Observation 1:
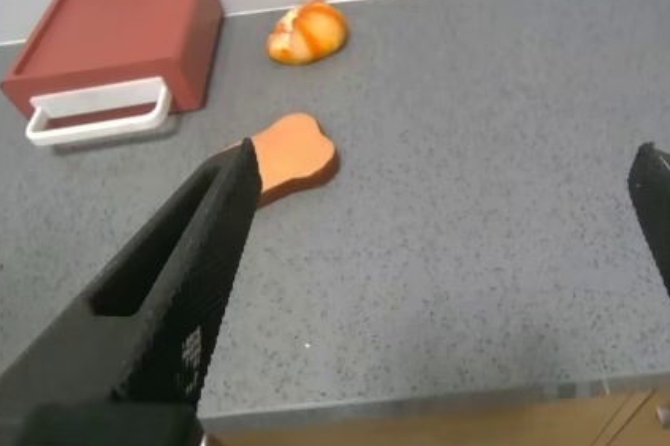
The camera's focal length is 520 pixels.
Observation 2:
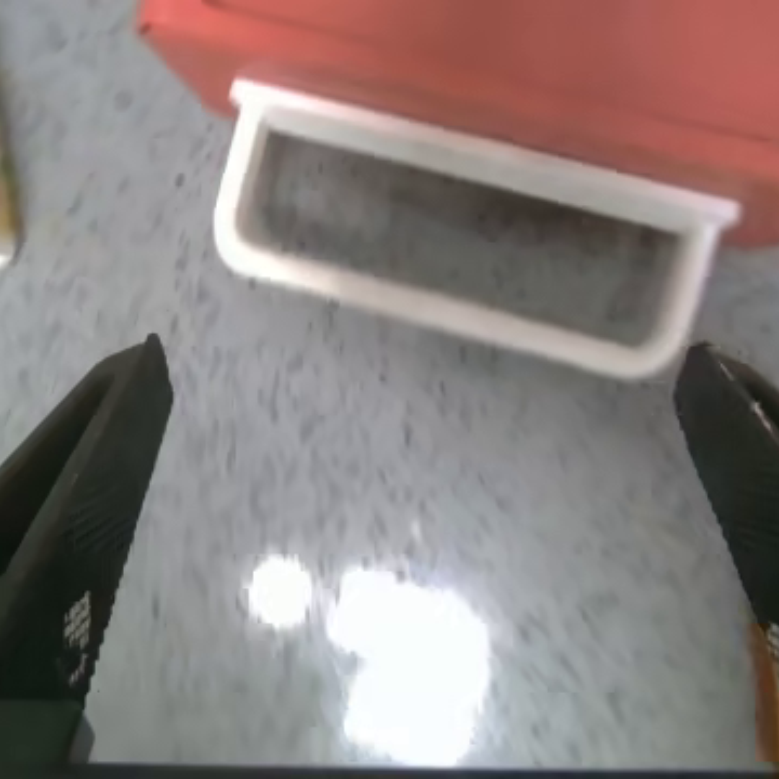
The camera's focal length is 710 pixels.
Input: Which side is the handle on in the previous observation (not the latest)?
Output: left
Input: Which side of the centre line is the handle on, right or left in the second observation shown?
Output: right
